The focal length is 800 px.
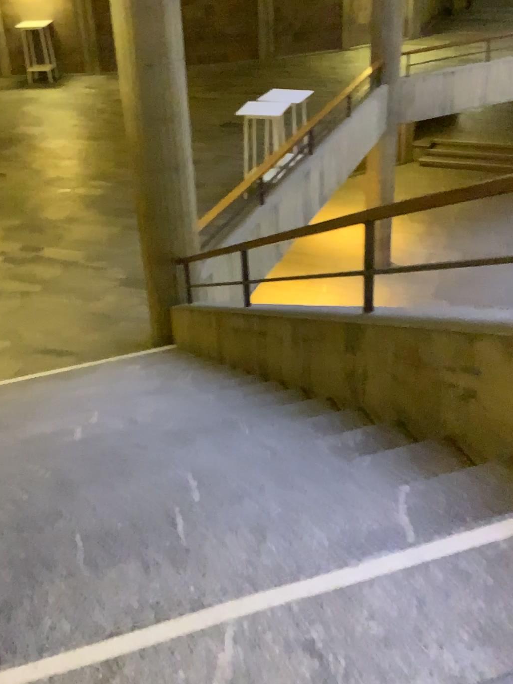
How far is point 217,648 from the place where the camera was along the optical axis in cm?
161

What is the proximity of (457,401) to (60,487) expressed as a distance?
1474 millimetres

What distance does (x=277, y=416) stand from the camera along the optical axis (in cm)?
359

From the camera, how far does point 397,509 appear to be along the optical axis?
85.1 inches

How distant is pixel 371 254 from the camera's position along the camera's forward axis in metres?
3.26

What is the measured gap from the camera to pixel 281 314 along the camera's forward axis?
4173mm

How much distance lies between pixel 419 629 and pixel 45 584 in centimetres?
96

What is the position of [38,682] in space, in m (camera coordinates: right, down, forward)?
(-0.42, 0.65, 1.56)

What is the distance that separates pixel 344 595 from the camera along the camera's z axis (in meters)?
1.70

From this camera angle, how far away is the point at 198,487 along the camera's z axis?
8.86 feet

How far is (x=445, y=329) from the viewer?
251cm

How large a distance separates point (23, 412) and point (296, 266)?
185 centimetres

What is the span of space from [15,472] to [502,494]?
6.67 feet

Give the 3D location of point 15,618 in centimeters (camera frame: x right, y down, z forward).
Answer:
(-56, 64, 189)

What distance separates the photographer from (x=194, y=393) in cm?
451

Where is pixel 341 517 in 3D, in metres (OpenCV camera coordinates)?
(0.23, 0.48, 2.22)
